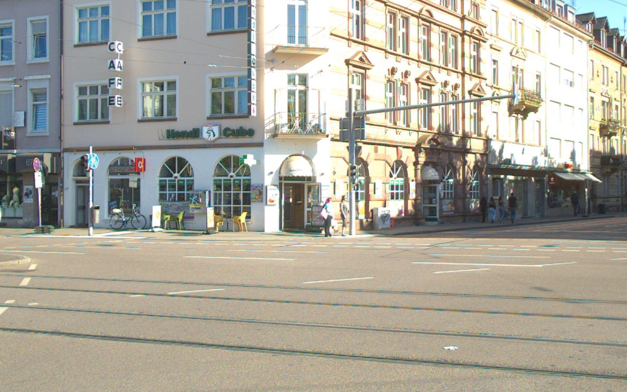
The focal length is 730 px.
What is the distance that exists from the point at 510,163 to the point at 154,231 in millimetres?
27789

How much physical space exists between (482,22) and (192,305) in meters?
42.0

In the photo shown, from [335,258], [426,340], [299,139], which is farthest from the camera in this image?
[299,139]

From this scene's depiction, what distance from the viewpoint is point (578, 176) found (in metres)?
60.6

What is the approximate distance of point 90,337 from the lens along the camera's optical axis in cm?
778

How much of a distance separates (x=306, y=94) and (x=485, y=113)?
18.9 metres

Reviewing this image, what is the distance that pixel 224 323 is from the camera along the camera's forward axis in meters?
8.59

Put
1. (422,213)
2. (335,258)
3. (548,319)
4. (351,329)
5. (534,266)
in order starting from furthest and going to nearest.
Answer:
(422,213), (335,258), (534,266), (548,319), (351,329)

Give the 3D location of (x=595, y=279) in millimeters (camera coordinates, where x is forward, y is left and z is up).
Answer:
(12213, -4685, -1313)

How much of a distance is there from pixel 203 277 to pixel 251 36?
21443mm

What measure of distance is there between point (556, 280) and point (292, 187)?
955 inches

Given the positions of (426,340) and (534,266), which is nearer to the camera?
(426,340)

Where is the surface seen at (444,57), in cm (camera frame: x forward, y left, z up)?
(4476, -805, 810)

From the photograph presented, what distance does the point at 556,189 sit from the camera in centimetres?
6738

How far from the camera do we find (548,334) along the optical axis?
7792 mm

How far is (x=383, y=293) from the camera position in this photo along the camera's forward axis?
36.0ft

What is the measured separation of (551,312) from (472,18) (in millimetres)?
40219

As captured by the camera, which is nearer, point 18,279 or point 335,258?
point 18,279

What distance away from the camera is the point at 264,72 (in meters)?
33.5

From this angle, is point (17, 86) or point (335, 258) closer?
point (335, 258)

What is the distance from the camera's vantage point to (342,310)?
9295 millimetres

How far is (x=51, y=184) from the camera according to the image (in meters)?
38.7

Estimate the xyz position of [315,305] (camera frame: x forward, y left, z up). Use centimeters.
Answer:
(970, -3, -138)
